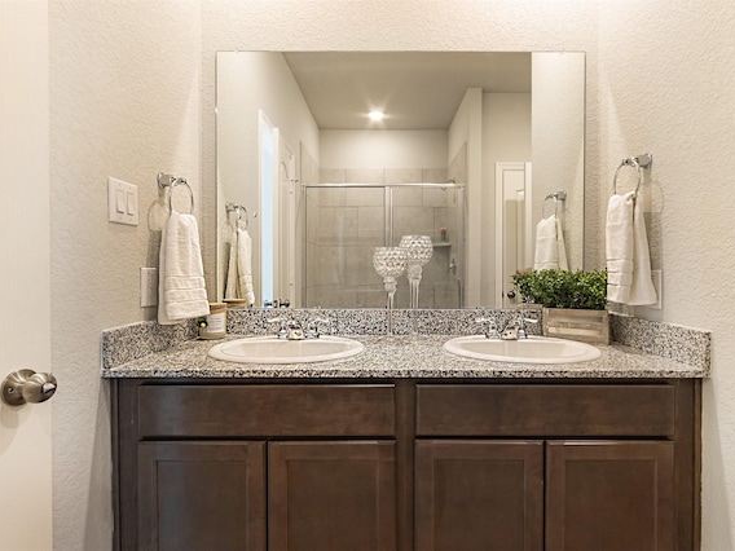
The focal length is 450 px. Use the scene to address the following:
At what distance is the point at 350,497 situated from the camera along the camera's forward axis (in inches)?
49.8

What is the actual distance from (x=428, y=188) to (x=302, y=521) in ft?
4.23

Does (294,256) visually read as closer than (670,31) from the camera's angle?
No

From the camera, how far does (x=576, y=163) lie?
1885mm

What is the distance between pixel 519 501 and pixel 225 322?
1232 millimetres

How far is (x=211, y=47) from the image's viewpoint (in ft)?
6.13

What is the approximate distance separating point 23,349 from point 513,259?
64.8 inches

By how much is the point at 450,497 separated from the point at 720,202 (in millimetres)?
1077

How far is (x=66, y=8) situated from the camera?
1111mm

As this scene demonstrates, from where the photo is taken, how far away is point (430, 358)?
1401mm

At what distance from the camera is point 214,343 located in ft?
5.59

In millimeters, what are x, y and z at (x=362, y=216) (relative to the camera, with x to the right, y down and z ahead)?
(-19, -246, 1885)

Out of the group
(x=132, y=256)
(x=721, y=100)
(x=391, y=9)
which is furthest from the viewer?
(x=391, y=9)

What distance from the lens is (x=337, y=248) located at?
189 cm

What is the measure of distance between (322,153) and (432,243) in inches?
23.6

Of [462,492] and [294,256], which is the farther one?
[294,256]

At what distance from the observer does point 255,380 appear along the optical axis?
4.24 feet

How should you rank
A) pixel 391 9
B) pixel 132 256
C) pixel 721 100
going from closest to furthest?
1. pixel 721 100
2. pixel 132 256
3. pixel 391 9

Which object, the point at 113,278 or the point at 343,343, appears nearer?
the point at 113,278

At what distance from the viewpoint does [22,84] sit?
2.61ft

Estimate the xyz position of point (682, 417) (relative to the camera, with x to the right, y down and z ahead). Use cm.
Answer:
(89, 40, 128)

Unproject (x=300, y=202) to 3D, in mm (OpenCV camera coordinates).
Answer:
(-281, -308, 1906)

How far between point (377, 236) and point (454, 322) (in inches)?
18.9
